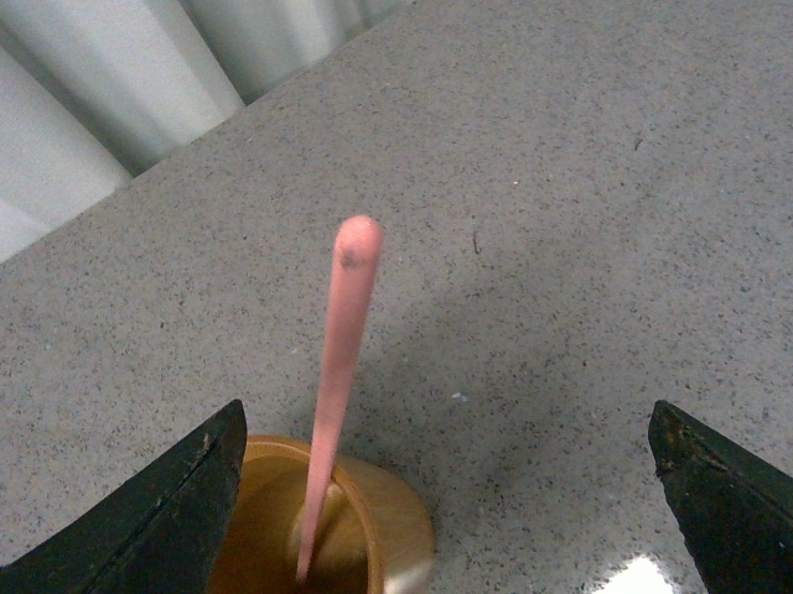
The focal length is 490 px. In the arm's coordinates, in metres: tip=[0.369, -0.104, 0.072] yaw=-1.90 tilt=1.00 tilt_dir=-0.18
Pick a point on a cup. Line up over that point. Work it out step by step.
Cup: at (376, 538)
Spot straight below the gripper: (485, 494)
Error right in the picture ≈ -0.024 m
Error up in the picture ≈ -0.023 m
Picture right, in the arm's axes = (cos(yaw), sin(yaw)) = (cos(-1.90), sin(-1.90)) = (-0.323, -0.946)
Picture up, in the arm's axes = (-sin(yaw), cos(yaw)) = (0.946, -0.323)
Move = error right * picture right + error up * picture up = -0.024 * (-0.323, -0.946) + (-0.023) * (0.946, -0.323) = (-0.014, 0.030) m
Target = tip + move = (0.369, -0.104) + (-0.014, 0.030) = (0.355, -0.074) m
Length of the move = sqrt((-0.014)^2 + 0.030^2) = 0.033 m
Already lined up (within 0.02 m)? 0.033 >= 0.02, so no
